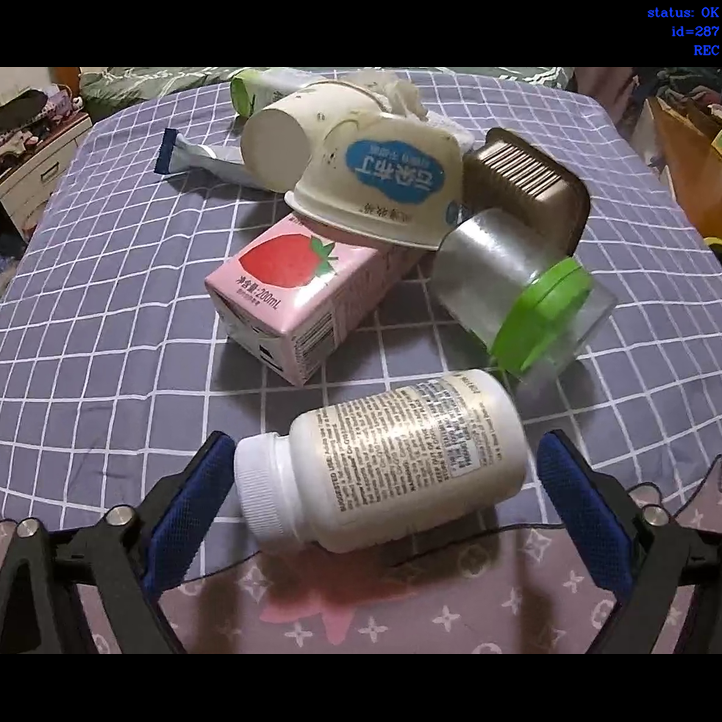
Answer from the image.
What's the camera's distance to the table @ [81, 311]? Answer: 185 mm.
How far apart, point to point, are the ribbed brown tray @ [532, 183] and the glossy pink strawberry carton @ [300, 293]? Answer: 115 mm.
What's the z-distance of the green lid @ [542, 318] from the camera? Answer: 125 mm.
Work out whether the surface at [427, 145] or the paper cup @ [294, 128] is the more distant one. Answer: The paper cup @ [294, 128].
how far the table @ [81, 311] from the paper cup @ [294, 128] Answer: 169 mm.
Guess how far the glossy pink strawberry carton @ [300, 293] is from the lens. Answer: 134 mm.
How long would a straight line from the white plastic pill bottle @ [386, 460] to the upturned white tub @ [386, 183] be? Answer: 109 mm.
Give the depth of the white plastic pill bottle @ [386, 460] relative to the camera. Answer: 97 mm.
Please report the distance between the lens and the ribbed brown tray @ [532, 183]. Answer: 145 mm.
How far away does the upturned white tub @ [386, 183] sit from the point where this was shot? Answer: 142 mm.
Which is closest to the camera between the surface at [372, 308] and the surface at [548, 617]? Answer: The surface at [548, 617].
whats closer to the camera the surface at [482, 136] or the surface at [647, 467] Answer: The surface at [647, 467].
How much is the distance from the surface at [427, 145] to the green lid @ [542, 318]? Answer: 87 mm.
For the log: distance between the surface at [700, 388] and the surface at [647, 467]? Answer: 72 mm.
